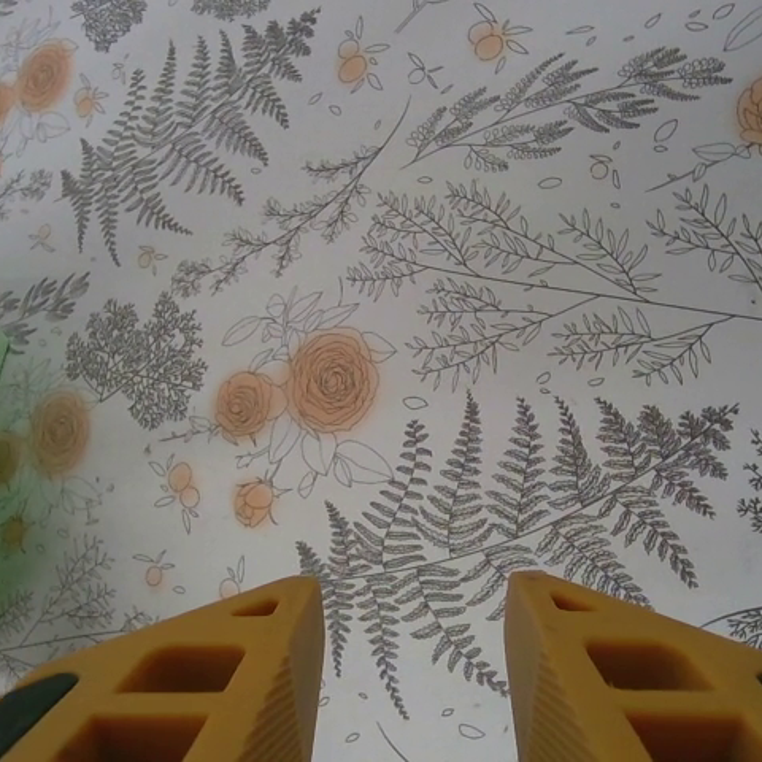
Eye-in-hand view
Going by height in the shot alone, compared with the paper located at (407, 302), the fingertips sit lower.
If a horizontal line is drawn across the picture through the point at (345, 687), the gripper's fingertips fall above it.
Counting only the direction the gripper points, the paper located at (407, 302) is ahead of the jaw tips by 6.0 inches.
